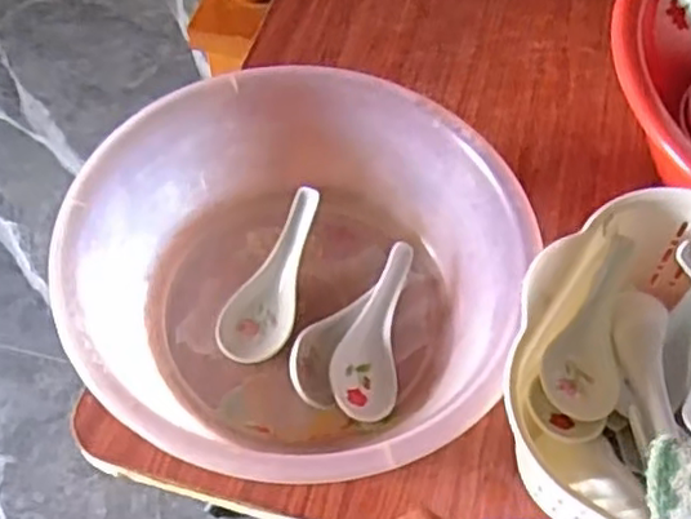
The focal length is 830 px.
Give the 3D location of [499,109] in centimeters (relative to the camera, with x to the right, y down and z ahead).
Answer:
(12.6, -12.3, 67.9)

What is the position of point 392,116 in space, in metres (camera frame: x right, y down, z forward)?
(0.032, -0.098, 0.573)

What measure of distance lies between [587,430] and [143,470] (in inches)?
10.32

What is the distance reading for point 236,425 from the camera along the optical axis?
0.516 m

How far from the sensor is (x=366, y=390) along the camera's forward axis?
20.56 inches

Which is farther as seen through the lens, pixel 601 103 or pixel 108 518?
pixel 108 518

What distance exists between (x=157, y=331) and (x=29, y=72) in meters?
0.949

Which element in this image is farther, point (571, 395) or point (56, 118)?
point (56, 118)

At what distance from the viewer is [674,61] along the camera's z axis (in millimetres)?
617

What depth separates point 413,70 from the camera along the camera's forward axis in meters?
0.693

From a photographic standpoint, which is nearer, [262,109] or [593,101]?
[262,109]

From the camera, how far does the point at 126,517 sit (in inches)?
37.92

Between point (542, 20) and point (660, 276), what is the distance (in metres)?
0.296

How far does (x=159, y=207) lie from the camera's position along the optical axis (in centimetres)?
56.1

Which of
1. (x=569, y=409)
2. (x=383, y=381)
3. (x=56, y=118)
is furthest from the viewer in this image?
(x=56, y=118)

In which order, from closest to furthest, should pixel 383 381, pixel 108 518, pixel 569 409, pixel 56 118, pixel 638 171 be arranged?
pixel 569 409 < pixel 383 381 < pixel 638 171 < pixel 108 518 < pixel 56 118

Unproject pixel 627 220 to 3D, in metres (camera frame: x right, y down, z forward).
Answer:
(0.173, -0.024, 0.509)

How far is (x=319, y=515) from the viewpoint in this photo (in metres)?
0.488

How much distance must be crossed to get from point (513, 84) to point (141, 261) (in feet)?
1.128

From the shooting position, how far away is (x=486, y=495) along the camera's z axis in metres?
0.500

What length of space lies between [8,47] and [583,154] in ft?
3.485

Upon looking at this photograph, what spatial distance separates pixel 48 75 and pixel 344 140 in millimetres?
904

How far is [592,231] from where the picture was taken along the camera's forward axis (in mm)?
493
